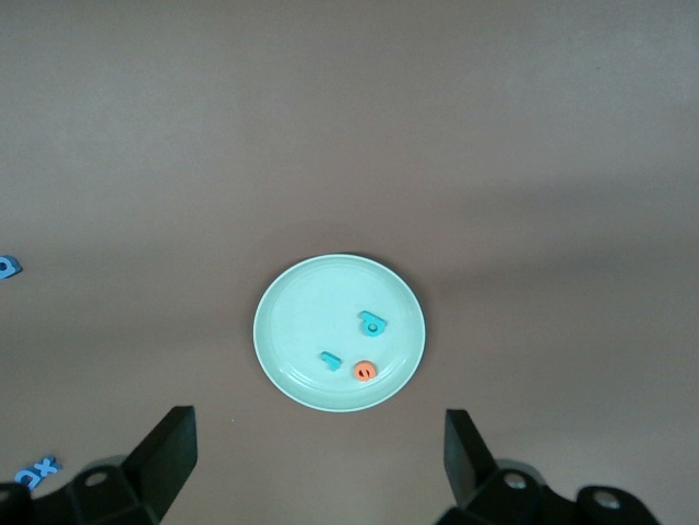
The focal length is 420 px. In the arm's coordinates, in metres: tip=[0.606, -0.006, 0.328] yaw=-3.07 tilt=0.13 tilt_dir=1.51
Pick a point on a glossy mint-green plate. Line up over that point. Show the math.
Glossy mint-green plate: pixel (309, 311)
Going straight down, the gripper lands at: (344, 245)
Error right in the image ≈ -0.043 m
Error up in the image ≈ -0.078 m
Image right, in the arm's axes = (cos(yaw), sin(yaw)) = (cos(-3.07), sin(-3.07)) = (-0.997, -0.072)
Image up, in the arm's axes = (-sin(yaw), cos(yaw)) = (0.072, -0.997)
Move = error right × image right + error up × image up = -0.043 × (-0.997, -0.072) + (-0.078) × (0.072, -0.997) = (0.037, 0.081) m
New position = tip + move = (0.606, -0.006) + (0.037, 0.081) = (0.643, 0.075) m
Length of the move = √(0.037² + 0.081²) = 0.089 m
Lined up to begin with (within 0.02 m)? 0.089 ≥ 0.02, so no
